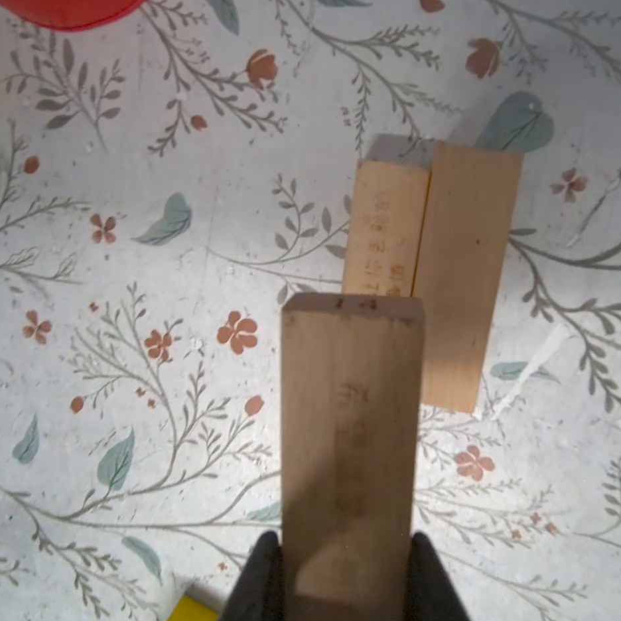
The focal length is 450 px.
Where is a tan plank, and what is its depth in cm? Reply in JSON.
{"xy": [349, 338], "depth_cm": 7.5}
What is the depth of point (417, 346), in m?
0.074
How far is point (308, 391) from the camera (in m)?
0.078
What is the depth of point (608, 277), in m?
0.155
